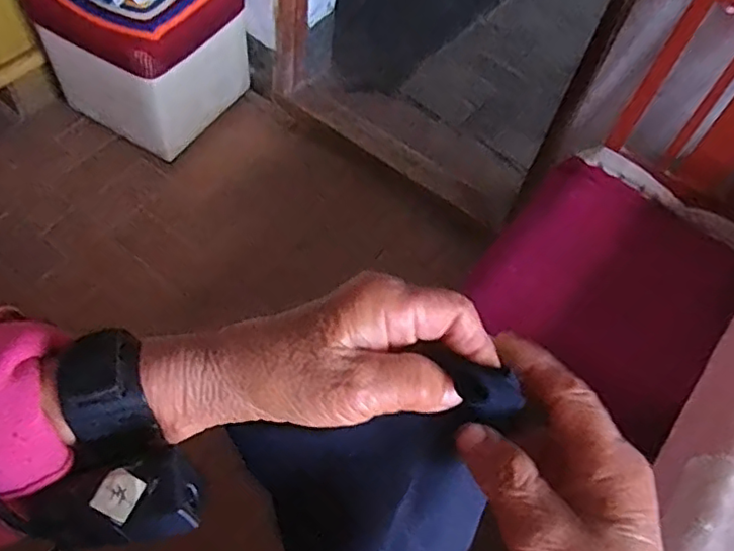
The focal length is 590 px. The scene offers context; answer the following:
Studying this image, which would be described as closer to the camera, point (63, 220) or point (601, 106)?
point (601, 106)

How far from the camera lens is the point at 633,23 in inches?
43.31

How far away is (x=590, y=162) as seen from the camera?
44.90 inches

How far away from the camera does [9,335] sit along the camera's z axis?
0.25 metres

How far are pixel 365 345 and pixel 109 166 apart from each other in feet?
5.42

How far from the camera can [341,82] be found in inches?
77.09

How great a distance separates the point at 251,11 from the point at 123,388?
159.8 cm

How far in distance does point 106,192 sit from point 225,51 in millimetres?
507

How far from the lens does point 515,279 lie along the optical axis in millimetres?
1056

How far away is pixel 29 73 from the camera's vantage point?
1.65 meters

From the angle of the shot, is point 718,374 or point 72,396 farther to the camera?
point 718,374

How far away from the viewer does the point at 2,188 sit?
1.65 m

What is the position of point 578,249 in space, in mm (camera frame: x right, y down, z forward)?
(344, -36, 1016)

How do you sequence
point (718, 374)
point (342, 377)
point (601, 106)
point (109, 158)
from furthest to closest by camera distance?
point (109, 158) → point (601, 106) → point (718, 374) → point (342, 377)

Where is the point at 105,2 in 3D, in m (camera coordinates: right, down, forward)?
(-0.618, -0.627, 1.437)

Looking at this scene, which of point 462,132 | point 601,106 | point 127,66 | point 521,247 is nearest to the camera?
point 521,247

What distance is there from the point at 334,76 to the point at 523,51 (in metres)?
0.71

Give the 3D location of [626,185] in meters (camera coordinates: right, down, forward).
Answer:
(0.453, -0.150, 1.113)

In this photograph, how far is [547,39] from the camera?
229.0cm

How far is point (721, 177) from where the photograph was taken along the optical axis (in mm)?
1045

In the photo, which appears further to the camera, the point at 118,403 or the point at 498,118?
the point at 498,118

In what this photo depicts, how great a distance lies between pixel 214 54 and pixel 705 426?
4.679 ft

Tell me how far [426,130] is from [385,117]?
13.0 cm
